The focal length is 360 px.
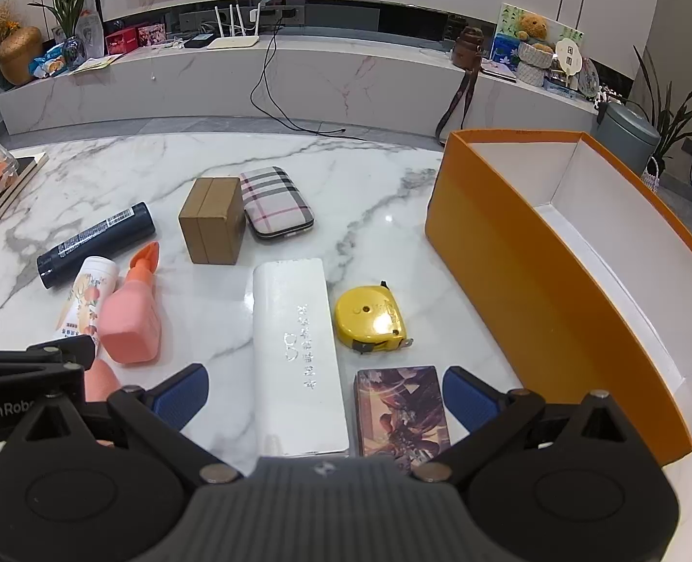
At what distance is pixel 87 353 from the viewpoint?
144mm

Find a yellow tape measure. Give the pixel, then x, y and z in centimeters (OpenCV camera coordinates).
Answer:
(370, 317), at (1.9, 2.7, 27.3)

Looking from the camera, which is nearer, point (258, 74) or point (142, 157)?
point (142, 157)

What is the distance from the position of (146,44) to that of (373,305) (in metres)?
1.834

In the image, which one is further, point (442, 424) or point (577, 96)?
point (577, 96)

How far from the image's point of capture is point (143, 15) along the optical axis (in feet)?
3.914

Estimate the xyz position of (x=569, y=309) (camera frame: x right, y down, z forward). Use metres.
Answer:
(0.144, 0.018, 0.202)

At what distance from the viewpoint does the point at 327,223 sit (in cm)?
36.5

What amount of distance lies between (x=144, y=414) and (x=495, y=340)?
0.918ft

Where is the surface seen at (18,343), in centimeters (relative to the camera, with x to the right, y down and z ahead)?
(-31.4, 6.0, 23.9)

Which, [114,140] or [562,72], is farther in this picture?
[562,72]

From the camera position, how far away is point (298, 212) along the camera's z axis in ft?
1.123

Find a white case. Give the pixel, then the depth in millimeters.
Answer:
(298, 358), 237 millimeters

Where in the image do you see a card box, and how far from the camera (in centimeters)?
(400, 409), 22.4 centimeters

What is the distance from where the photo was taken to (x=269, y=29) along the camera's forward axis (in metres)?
1.216

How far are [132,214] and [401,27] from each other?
143.8 cm

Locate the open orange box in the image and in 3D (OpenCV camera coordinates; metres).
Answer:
(517, 266), at (0.124, -0.011, 0.242)

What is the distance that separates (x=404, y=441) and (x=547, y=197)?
1.143 feet

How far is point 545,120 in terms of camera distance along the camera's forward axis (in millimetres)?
1165

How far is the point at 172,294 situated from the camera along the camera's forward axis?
0.966 feet

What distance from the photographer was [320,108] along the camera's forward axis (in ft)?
4.249
